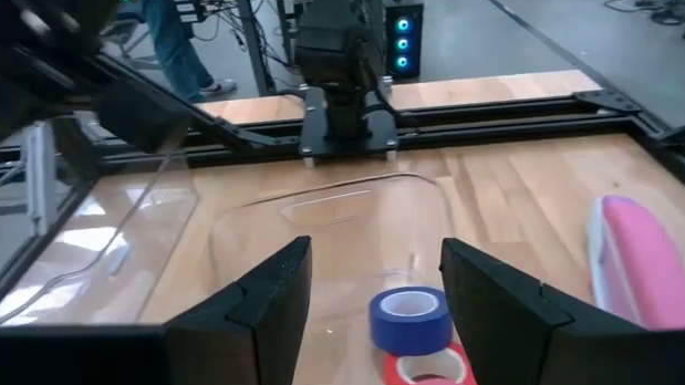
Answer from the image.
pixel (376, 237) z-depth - 370 mm.
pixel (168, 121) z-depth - 198 mm.
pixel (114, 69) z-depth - 206 mm.
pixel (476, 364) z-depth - 84 mm.
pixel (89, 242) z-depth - 404 mm.
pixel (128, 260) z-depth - 375 mm.
